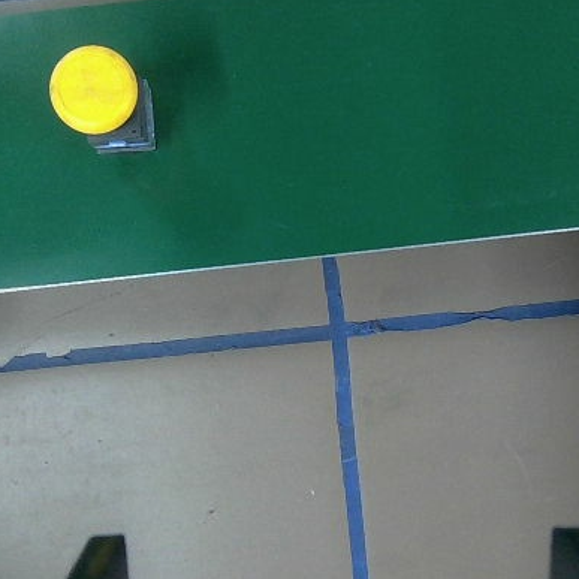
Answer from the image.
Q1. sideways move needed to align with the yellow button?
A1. 3.9 inches left

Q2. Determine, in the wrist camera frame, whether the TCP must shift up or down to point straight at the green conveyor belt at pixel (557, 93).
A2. Up

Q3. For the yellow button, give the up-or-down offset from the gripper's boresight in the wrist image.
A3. 5.3 inches up

